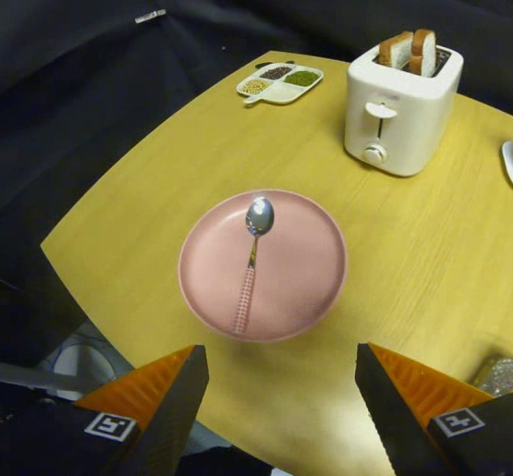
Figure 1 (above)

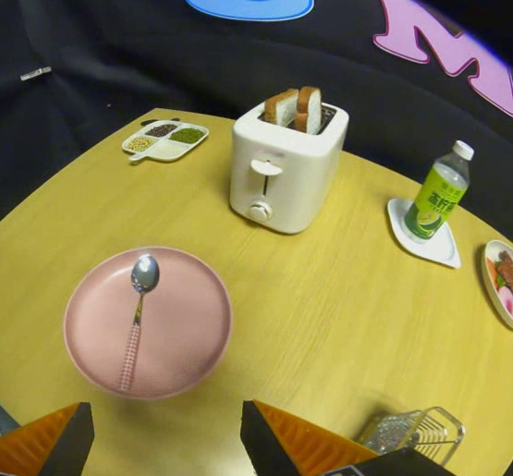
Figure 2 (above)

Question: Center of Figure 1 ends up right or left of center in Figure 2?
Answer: left

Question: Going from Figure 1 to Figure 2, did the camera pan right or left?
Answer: right

